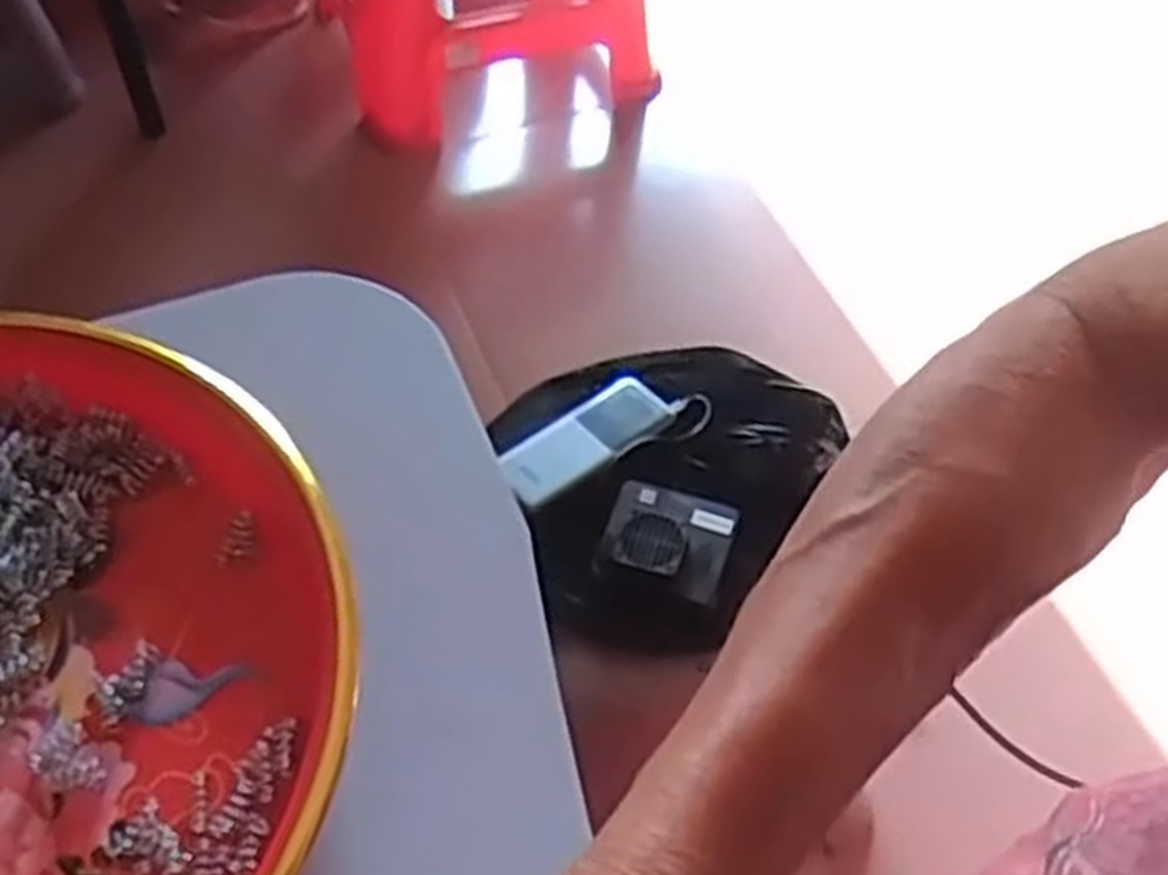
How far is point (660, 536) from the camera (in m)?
0.740
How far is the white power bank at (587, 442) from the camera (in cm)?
80.1
